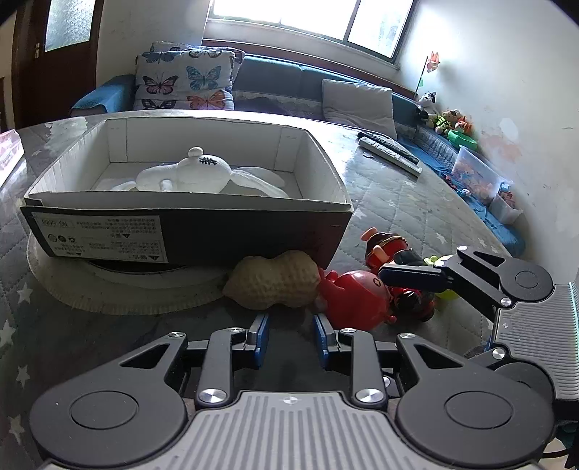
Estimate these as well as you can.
- less depth (the round cream mat at <119, 289> vs the white plush toy at <195, 173>): The round cream mat
- less depth (the black cardboard box at <188, 231> vs the spot at <205, 266>): The black cardboard box at <188, 231>
- less depth (the spot at <474, 125> vs the spot at <94, 360>): The spot at <94, 360>
- less depth (the spot at <468, 146> vs the tan peanut-shaped toy at <274, 286>): The tan peanut-shaped toy at <274, 286>
- less depth (the round red toy at <358, 299> vs the spot at <438, 52>): The round red toy at <358, 299>
